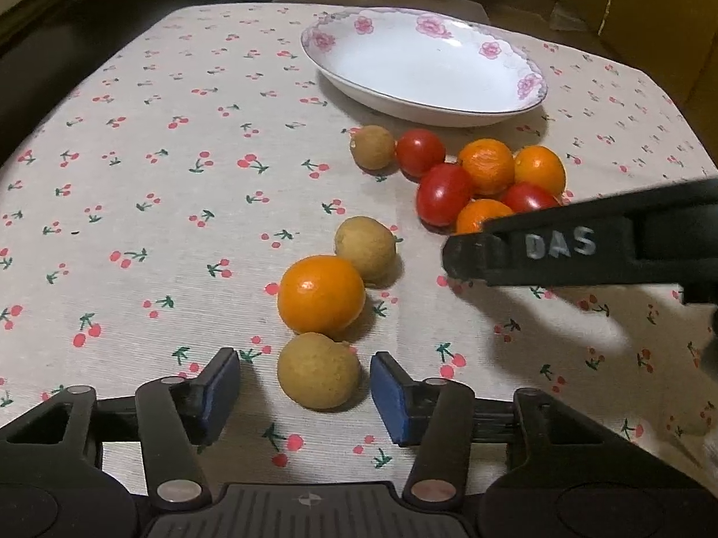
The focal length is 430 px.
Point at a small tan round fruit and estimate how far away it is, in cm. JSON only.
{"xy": [318, 370], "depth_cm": 15.0}
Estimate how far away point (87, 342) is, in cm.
17.5
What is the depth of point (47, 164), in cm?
24.7
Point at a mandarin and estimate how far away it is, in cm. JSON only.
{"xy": [321, 292], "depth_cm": 16.4}
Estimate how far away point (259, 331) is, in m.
0.185
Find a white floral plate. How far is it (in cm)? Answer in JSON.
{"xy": [417, 66], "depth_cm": 32.5}
